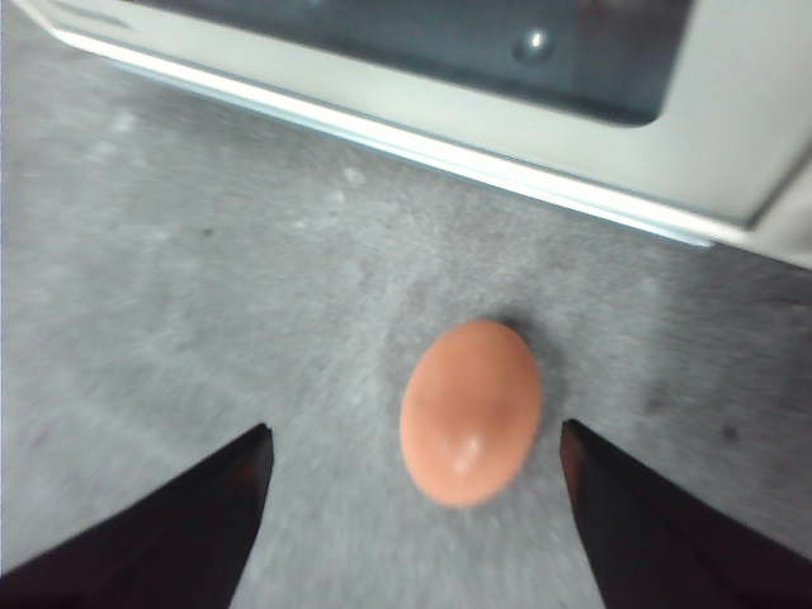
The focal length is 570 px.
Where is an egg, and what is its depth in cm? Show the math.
Location: (470, 411)
Endpoints: (429, 496), (512, 329)
Size in the image = sqrt((512 - 429)^2 + (496 - 329)^2) = 186 px
Physical size: about 5.9 cm
Distance from the camera = focal length * physical size / size in the image = 570 * 5.9 / 186 = 18.1 cm
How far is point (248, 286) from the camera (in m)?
0.24
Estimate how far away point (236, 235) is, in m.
0.25
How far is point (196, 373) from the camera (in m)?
0.23
